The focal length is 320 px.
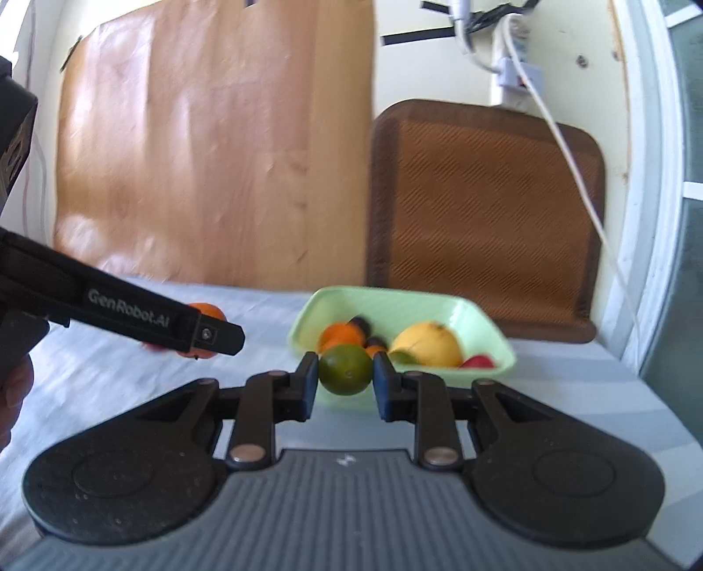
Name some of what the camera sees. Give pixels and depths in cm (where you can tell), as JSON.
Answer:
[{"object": "small green fruit", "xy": [345, 370], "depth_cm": 13.5}, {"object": "mandarin", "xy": [207, 313]}]

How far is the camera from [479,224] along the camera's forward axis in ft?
1.42

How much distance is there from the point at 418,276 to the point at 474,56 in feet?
1.05

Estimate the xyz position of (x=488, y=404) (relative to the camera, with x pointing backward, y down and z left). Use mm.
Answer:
(-74, 32, -37)

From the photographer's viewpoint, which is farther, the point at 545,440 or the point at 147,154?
the point at 147,154

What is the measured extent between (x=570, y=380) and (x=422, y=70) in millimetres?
447

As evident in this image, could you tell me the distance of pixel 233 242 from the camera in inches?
20.34

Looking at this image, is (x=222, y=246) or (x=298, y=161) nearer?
(x=298, y=161)

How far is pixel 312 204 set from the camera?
479 millimetres

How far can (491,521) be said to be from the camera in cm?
3.8

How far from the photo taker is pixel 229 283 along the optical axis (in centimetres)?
53.7

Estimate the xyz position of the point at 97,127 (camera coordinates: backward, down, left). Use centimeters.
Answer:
(-49.3, -33.0, 52.3)

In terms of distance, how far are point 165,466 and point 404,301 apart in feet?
1.08

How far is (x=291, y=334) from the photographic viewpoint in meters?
0.24

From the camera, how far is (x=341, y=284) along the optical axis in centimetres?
50.8

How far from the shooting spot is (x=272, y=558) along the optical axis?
32 millimetres

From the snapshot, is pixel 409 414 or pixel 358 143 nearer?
pixel 409 414

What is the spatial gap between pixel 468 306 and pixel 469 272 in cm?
13.7
